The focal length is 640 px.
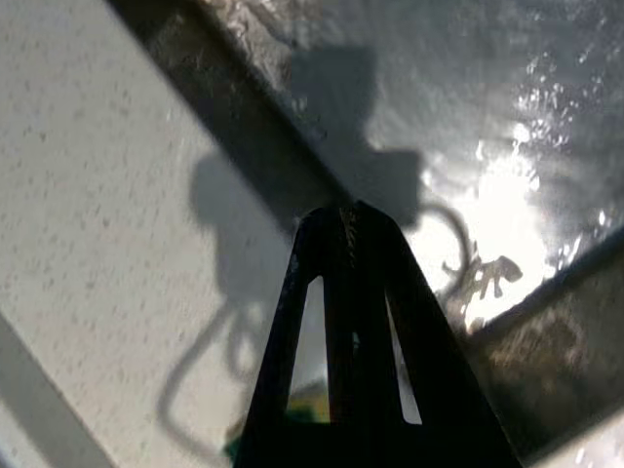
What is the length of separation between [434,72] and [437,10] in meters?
0.05

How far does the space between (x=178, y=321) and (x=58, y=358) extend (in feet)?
0.25

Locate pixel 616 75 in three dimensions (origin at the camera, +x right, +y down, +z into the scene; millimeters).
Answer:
(237, -123, 504)

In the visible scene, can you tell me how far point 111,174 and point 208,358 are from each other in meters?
0.12

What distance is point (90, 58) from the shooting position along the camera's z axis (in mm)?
350

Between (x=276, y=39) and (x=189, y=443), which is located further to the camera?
(x=276, y=39)

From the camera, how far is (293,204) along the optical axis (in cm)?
41.0

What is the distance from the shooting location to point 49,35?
13.91 inches

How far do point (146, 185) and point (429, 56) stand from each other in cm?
28.8

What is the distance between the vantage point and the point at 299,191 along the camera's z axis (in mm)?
448

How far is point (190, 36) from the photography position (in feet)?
1.69

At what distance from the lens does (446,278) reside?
0.54m

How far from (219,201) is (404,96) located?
0.823 feet

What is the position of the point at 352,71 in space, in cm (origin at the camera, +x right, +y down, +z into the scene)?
(3.4, -13.7, 54.1)

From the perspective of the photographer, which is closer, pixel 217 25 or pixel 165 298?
pixel 165 298

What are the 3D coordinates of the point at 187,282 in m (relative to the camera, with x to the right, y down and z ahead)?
(-0.068, 0.026, 0.343)

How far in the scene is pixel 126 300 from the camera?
0.35 metres

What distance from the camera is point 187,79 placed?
410mm

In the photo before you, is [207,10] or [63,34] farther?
[207,10]

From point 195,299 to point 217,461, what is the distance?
9.0cm

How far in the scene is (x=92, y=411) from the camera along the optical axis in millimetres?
352
